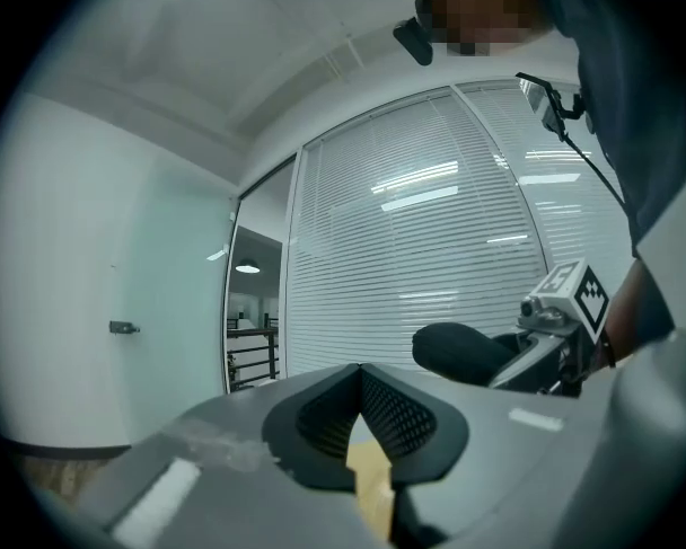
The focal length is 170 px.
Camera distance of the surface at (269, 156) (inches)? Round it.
51 inches
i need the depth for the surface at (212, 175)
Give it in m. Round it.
1.31 metres
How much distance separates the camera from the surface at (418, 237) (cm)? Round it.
59 centimetres
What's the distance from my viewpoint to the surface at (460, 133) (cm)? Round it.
52 centimetres
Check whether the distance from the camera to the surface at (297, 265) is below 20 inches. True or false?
false
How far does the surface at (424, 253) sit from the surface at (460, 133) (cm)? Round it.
59 centimetres
